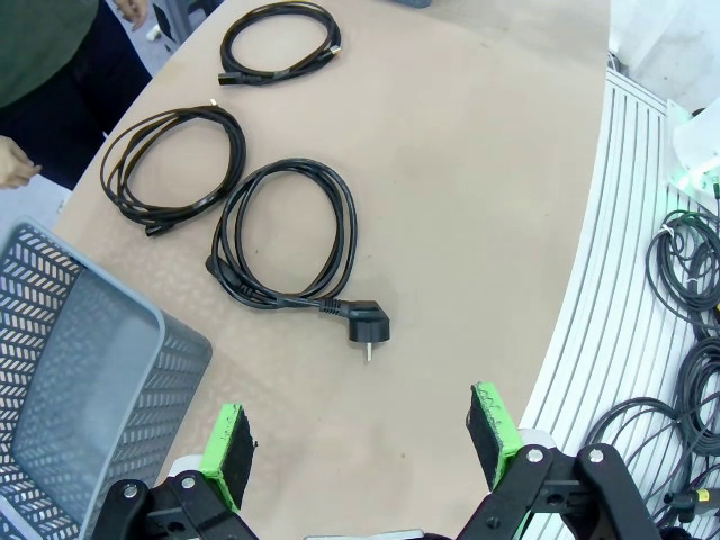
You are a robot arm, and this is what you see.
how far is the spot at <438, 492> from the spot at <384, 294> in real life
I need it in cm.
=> Best guess: 20.3 centimetres.
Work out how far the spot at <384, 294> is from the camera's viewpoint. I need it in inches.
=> 15.7 inches.
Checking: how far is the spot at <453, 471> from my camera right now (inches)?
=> I'd estimate 13.9 inches.
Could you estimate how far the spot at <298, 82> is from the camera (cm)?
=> Around 46.9 centimetres.
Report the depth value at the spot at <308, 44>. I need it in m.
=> It's 0.489 metres away.
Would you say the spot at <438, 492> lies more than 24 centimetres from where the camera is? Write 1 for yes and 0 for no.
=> 1
